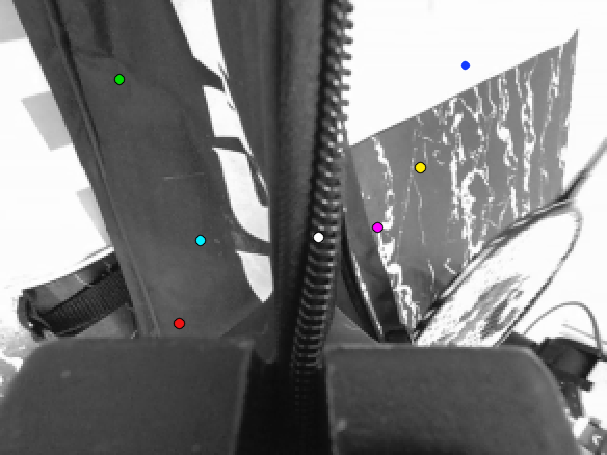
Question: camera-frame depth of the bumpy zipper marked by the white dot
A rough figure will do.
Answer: 0.07 m

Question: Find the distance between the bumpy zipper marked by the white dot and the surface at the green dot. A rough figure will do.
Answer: 0.18 m

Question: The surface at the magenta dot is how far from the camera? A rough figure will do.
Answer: 0.35 m

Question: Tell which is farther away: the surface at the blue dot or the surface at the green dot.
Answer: the surface at the blue dot

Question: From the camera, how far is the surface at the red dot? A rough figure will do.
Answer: 0.26 m

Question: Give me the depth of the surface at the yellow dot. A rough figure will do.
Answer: 0.37 m

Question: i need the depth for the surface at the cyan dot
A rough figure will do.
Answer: 0.25 m

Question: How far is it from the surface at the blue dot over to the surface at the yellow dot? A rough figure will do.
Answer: 0.10 m

